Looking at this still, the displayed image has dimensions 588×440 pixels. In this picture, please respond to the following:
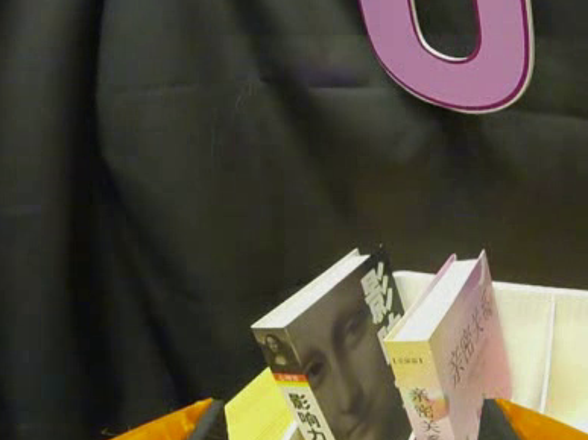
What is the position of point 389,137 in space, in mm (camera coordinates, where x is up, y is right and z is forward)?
(124, 124, 621)

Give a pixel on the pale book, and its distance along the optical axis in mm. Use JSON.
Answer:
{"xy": [456, 375], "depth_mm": 280}

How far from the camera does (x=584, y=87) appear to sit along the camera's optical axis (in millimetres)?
449

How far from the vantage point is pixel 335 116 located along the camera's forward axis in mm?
635

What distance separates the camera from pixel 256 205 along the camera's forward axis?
0.698m

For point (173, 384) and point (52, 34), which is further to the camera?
point (173, 384)

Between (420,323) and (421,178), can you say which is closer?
(420,323)

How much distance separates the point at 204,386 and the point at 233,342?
12.1 cm

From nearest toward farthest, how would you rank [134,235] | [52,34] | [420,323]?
[420,323] < [52,34] < [134,235]

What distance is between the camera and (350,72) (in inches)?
23.61

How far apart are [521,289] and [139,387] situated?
0.621m

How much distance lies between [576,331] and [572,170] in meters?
0.242

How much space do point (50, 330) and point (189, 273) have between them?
0.754ft

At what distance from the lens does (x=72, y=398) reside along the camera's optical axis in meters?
0.643

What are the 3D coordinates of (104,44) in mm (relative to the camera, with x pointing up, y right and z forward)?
(264, -265, 588)

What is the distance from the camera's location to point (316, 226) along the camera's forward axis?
2.378 ft

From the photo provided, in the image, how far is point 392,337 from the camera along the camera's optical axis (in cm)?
26.5

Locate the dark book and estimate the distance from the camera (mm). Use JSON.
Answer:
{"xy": [335, 383], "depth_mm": 308}

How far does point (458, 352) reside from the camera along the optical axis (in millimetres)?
287
